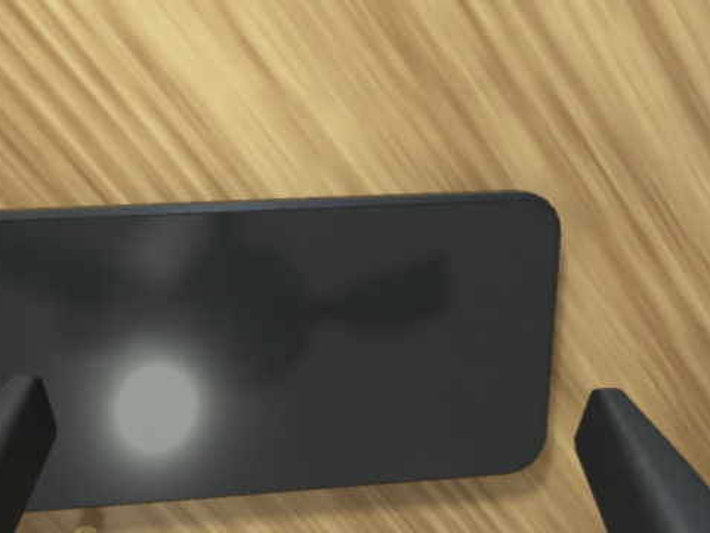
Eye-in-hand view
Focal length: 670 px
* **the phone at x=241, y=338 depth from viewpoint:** 15.9cm
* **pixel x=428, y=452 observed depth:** 17.5cm
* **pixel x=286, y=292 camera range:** 15.8cm
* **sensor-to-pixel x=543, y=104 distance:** 16.6cm
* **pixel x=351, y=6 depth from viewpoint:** 15.3cm
